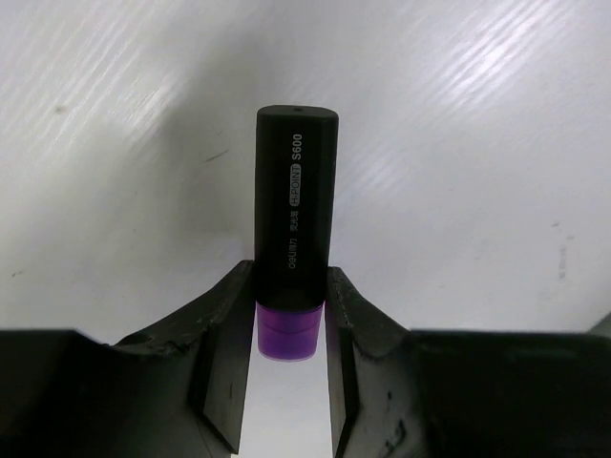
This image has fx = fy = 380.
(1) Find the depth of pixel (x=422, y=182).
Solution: 0.177m.
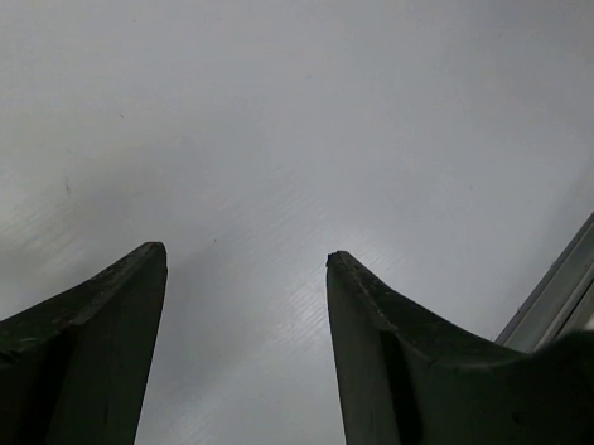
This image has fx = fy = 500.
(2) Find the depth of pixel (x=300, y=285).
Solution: 0.319m.
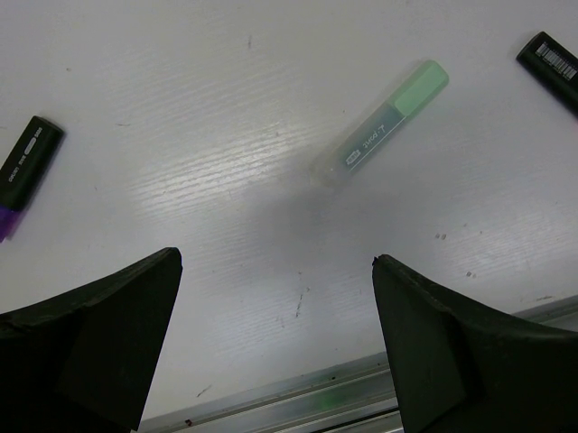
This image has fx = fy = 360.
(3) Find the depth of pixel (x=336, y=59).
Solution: 0.265m.
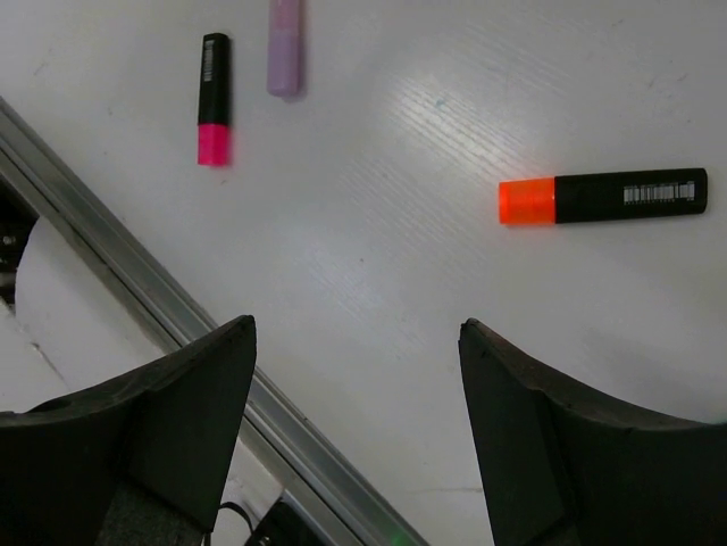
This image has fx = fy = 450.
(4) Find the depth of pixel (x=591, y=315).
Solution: 0.262m.
